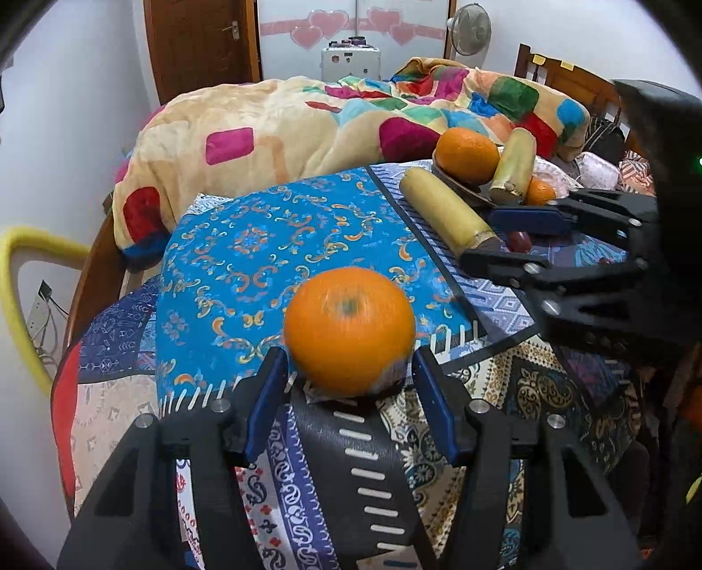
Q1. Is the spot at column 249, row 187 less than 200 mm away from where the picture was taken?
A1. no

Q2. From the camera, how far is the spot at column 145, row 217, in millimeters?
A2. about 411 mm

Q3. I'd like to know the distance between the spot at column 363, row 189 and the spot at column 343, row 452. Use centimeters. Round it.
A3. about 23 cm

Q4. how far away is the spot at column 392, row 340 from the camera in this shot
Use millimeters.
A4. about 111 mm

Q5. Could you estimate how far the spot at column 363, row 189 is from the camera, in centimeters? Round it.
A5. about 26 cm

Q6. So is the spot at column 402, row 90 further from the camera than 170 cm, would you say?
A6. no

